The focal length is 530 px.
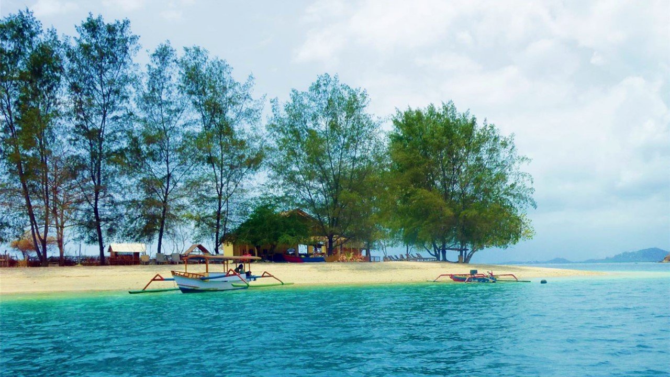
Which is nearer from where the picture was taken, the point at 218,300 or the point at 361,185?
the point at 218,300

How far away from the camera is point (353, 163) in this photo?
59.0 meters

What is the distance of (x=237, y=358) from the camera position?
1473 cm

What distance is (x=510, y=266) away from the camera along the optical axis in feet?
206

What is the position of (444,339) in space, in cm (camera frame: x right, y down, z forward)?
(352, 487, 1708)

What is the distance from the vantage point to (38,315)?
25.7m

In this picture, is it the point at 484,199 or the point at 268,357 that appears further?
the point at 484,199

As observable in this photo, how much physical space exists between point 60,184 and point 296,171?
23.0m

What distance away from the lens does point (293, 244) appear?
62312mm

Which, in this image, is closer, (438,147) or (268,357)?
(268,357)

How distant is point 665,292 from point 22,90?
53.3 metres

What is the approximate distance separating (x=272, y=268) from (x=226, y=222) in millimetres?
8560

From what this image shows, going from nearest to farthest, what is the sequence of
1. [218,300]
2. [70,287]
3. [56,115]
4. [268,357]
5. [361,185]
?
1. [268,357]
2. [218,300]
3. [70,287]
4. [56,115]
5. [361,185]

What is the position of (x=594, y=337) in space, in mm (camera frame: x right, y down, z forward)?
(8351, 4802, 17016)

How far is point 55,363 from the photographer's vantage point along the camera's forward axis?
14.6 meters

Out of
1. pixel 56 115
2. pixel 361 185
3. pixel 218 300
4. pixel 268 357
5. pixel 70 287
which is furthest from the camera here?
pixel 361 185

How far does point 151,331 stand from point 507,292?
76.1 ft

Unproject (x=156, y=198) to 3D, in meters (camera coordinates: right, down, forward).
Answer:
(-17.61, 1.01, 52.16)

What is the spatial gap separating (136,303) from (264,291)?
9838 millimetres

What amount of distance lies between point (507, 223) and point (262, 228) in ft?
88.9

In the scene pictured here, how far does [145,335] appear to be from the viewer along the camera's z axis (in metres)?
19.1

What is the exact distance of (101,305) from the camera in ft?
98.4

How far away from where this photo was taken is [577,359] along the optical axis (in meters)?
13.9
